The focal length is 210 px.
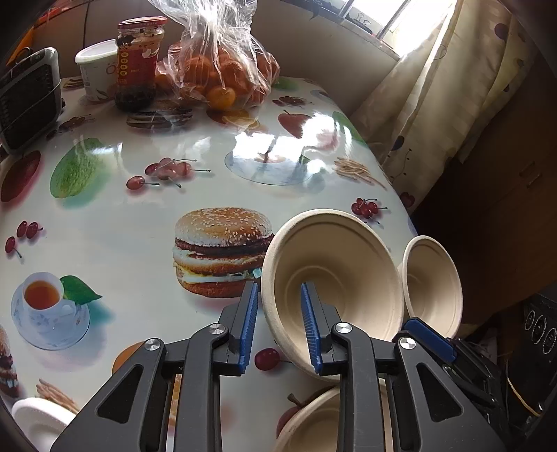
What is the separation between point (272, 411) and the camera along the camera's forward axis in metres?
0.125

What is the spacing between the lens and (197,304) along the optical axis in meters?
0.148

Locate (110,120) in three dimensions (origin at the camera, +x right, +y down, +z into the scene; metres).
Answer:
(-0.221, -0.149, 0.188)

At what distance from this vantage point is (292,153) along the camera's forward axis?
0.891 feet

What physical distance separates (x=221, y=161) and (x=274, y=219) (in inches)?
3.46

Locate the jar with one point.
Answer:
(139, 63)

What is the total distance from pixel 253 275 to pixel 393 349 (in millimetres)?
128

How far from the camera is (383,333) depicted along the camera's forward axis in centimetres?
14.6

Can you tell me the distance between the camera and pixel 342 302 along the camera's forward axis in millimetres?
187

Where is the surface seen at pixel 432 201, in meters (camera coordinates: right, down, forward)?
(0.677, -0.137, 0.744)

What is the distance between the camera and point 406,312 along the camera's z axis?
161 mm

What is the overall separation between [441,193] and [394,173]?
19.41 inches

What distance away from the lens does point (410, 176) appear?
1.410ft

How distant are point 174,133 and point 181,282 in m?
0.178

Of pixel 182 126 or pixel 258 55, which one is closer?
pixel 182 126

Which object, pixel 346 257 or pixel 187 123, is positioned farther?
pixel 187 123

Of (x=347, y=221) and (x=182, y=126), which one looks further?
(x=182, y=126)

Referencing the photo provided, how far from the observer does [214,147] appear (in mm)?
228
